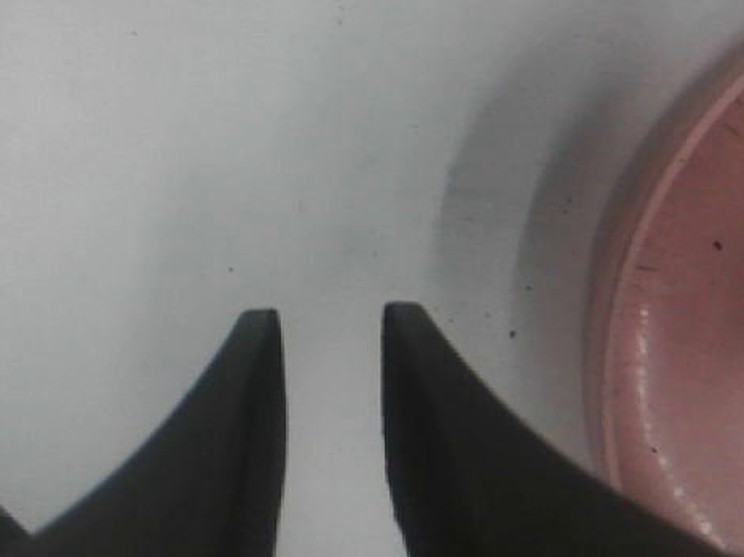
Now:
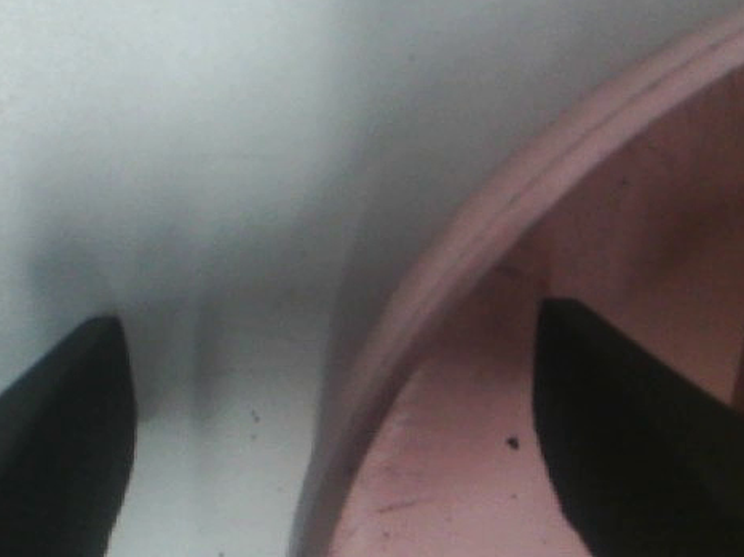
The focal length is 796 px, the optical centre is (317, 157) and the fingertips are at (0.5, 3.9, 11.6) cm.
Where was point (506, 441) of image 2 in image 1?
[713, 243]
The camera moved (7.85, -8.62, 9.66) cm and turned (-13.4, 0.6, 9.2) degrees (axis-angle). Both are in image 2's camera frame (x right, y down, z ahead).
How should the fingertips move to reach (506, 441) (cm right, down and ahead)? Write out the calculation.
Match in image 1: (713, 243)
Lens distortion: small
Without the rotation = (713, 243) rotated by (13.4, -0.6, -9.2) degrees = (701, -8)
Shift in y = -8 − 441 = -449 px
Pixels from centre = -8 − 157 = -165 px
Depth = (focal length × move down − pixels from centre × move ahead) / shift = (796 × (-8.62) − (-165) × 9.66) / (-449) = (-6861.52 − (-1593.9)) / (-449) = -5267.62 / (-449) = 11.7 cm
Right of the camera = (x − centre x) × depth / focal length = (506 − 317) × 11.7 / 796 = 2.8 cm
Down from the camera = (y − centre y) × depth / focal length = (441 − 157) × 11.7 / 796 = 4.2 cm
From the fingertips = (right, down, depth) − fingertips = (2.8, 4.2, 11.7) − (0.5, 3.9, 11.6) = (2.3, 0.3, 0.1) cm
Is that point where the fingertips would close? maybe
